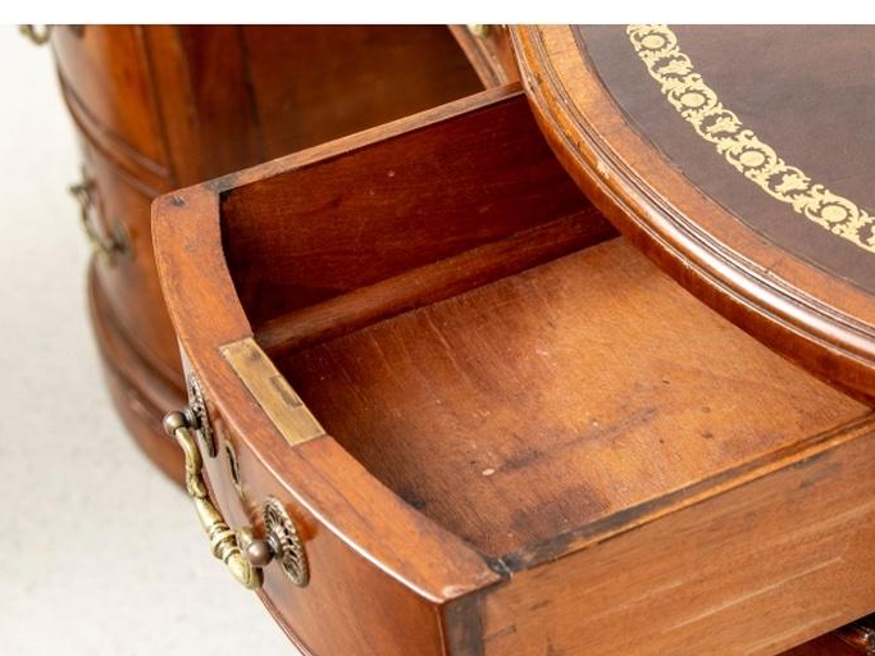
Q: Work out how far the open wooden drawer at (502,441) is from the camera's viewpoint. Give it in feet. Leave out the unit.
A: 4.5
Q: I need to know if the brass drawer handle at (210,515) is closer than 10 ft to the camera. Answer yes or no.
A: yes
Q: What distance is the brass bail pull at (210,513) from the camera at? Give it in feet. Leave out the unit.
A: 4.4
Q: depth from camera for pixel (743,587)
Give it in feet. Leave out the unit.
A: 4.2
Q: Say whether pixel (783,274) is located less than 2 ft from the camera that shot this. Answer yes or no.
A: no
